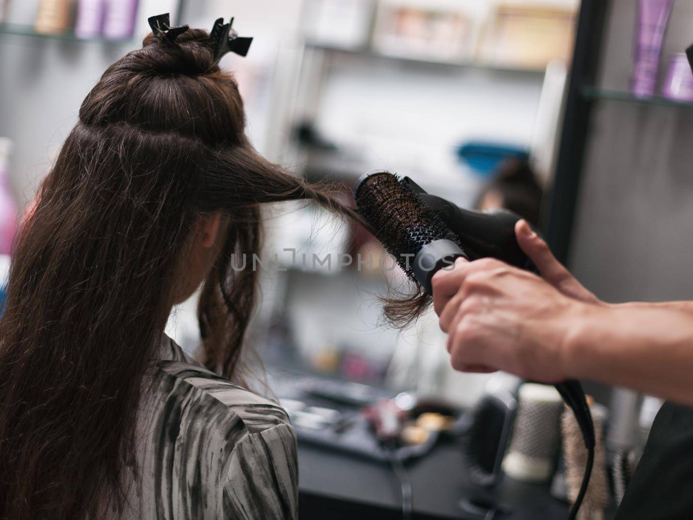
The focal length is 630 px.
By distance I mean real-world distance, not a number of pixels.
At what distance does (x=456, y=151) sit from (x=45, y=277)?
1.69 m

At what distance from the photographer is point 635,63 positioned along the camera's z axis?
1316 millimetres

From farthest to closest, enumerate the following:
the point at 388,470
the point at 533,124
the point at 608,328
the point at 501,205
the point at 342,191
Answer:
the point at 533,124 → the point at 501,205 → the point at 388,470 → the point at 342,191 → the point at 608,328

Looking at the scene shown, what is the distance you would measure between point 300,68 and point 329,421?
4.33 feet

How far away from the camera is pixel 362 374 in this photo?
2176mm

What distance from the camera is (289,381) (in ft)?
5.26

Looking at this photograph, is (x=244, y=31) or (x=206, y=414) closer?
(x=206, y=414)

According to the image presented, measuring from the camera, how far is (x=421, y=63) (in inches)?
84.8

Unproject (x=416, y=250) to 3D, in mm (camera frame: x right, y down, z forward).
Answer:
(63, -9, 569)

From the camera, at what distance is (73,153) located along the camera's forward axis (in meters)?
0.66

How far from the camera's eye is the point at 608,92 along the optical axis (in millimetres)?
1342

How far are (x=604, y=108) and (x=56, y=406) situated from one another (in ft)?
4.07

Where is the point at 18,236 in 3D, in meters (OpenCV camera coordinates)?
(-0.37, -0.03, 0.71)

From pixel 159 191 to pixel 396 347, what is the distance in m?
1.53

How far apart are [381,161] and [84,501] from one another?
1.66 metres

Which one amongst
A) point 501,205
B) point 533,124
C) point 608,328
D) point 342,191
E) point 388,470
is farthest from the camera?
point 533,124

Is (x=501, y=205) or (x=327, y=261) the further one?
(x=327, y=261)

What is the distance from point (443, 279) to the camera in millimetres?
478

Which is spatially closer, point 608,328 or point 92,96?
point 608,328

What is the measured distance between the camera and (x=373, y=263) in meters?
2.10

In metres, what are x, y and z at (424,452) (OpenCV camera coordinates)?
(0.14, 0.35, 1.16)

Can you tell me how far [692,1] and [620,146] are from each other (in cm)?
31

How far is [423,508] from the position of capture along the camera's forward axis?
93cm
